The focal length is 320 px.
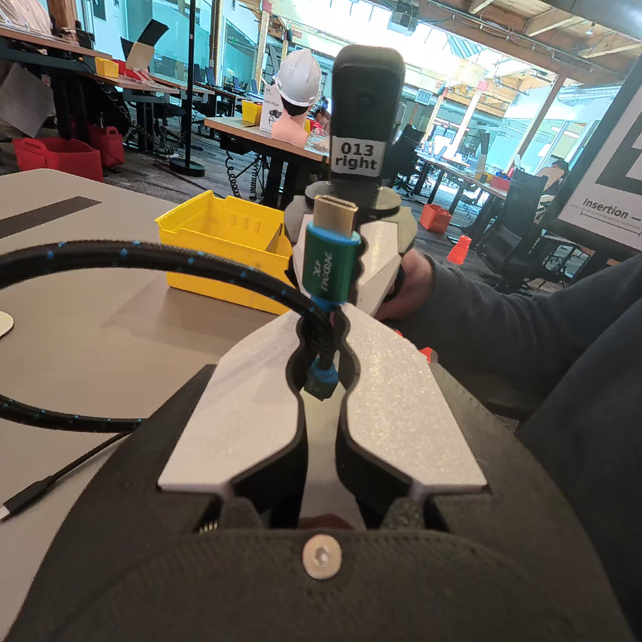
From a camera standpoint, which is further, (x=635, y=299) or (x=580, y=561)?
(x=635, y=299)

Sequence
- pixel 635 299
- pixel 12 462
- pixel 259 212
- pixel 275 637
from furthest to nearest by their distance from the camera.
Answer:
pixel 259 212
pixel 635 299
pixel 12 462
pixel 275 637

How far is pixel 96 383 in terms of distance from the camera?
0.33 metres

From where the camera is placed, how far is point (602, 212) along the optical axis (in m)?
0.54

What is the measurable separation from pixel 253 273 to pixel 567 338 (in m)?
0.41

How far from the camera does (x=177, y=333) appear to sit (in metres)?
0.42

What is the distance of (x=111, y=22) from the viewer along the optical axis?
5.21 m

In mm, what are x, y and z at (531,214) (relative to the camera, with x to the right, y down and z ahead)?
(1473, -740, 2273)

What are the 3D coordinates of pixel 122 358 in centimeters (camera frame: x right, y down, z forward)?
(-22.4, 4.4, 36.1)

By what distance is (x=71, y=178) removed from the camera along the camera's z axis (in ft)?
2.49

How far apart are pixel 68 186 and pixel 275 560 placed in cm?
92.3

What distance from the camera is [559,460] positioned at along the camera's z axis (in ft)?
0.86

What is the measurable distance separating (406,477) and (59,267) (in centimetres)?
8.8

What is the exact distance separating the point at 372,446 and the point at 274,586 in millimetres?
32

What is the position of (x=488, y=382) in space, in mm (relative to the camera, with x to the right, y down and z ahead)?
(205, 76, 388)

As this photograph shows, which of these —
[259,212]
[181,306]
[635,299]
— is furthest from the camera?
[259,212]

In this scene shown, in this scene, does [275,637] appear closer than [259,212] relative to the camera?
Yes

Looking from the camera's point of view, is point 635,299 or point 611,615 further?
point 635,299

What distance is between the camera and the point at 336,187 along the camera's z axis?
10.04 inches

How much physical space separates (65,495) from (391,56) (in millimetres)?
375

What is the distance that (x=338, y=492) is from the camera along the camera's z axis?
0.29 m

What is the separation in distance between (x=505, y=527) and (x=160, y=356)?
0.39m

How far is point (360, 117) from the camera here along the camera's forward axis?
0.734 ft
